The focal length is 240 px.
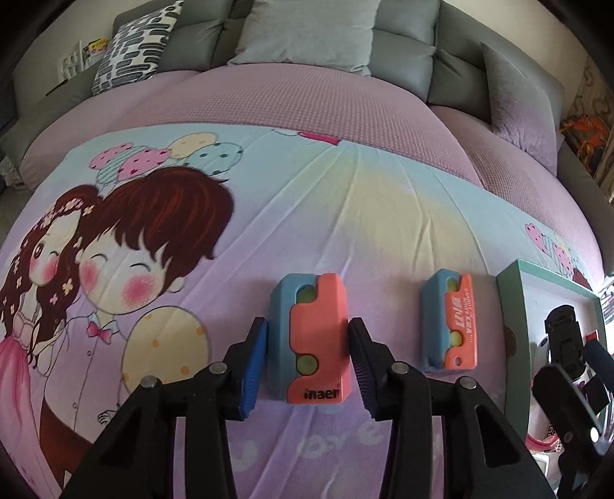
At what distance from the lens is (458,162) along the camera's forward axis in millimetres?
302

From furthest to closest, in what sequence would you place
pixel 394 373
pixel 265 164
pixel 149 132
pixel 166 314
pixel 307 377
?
pixel 149 132, pixel 265 164, pixel 166 314, pixel 307 377, pixel 394 373

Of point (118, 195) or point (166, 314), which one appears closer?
point (166, 314)

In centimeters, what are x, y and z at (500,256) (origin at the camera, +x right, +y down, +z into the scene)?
(19.5, -0.8, 17.8)

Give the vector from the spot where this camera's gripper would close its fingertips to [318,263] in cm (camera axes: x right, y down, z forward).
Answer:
(0.8, -3.5, 2.1)

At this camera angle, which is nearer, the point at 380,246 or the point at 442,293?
the point at 442,293

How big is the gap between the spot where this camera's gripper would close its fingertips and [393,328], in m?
0.055

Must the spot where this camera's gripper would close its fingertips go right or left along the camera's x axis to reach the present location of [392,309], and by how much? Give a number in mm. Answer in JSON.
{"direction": "right", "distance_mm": 56}

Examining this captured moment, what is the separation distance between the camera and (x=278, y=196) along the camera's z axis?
0.179m

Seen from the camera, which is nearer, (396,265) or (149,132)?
(396,265)

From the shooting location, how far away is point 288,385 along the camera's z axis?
0.098 meters

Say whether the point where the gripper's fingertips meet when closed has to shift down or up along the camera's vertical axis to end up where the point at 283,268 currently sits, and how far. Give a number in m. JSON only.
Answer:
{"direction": "up", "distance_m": 0.032}

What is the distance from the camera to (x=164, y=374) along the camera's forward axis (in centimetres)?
10.7

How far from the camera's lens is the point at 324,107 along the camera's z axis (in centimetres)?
31.0

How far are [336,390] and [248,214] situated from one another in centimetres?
12.9

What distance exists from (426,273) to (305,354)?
0.362 feet

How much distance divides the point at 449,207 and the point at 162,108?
487mm

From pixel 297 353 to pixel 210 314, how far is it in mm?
58

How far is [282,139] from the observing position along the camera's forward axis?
0.232 metres

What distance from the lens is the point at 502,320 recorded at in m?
0.143

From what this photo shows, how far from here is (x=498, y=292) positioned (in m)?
0.156

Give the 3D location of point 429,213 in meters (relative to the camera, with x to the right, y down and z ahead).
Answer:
(0.113, -0.047, 0.191)

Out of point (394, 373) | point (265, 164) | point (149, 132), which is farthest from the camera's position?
point (149, 132)

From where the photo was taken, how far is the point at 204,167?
0.624 feet

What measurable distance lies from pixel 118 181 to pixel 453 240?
1.068 feet

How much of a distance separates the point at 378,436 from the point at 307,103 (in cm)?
41.5

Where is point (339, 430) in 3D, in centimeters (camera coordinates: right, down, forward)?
(1.8, 8.9, 10.3)
